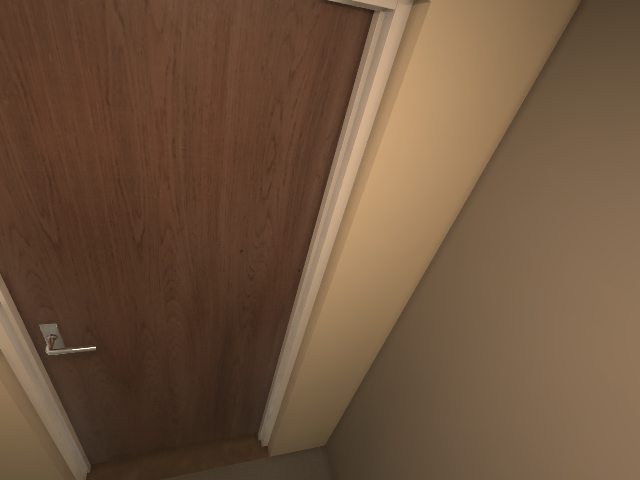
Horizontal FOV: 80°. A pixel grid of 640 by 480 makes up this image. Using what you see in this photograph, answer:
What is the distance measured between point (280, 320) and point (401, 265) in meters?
0.492

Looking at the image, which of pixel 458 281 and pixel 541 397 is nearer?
pixel 541 397

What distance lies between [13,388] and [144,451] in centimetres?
91.3

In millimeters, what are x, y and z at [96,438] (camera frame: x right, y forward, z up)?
(-928, 1574, -825)

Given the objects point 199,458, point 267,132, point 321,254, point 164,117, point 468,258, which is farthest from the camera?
point 199,458

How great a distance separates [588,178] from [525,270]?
22.3 cm

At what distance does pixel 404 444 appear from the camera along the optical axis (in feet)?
4.190

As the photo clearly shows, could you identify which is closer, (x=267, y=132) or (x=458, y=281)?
(x=267, y=132)

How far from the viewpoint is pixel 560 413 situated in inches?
29.21

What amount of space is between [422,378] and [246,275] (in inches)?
24.76

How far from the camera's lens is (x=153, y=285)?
1.065 metres

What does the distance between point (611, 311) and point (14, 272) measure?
1.269m

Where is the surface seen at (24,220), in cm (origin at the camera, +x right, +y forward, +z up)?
(-64.9, 83.2, 4.3)

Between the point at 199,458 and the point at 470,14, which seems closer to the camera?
the point at 470,14

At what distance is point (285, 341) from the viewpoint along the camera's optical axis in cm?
140.1

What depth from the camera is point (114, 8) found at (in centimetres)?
62.0

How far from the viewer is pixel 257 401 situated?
1.724m

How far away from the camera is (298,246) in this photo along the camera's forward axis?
110.8 centimetres

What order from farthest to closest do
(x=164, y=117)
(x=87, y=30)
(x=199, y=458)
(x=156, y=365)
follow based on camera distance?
1. (x=199, y=458)
2. (x=156, y=365)
3. (x=164, y=117)
4. (x=87, y=30)

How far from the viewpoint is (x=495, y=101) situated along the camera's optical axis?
796 millimetres

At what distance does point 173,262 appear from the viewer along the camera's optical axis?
3.366 feet

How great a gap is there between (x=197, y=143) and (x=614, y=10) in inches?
31.53

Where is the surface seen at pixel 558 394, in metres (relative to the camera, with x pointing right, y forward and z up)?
(0.469, 0.745, -0.304)
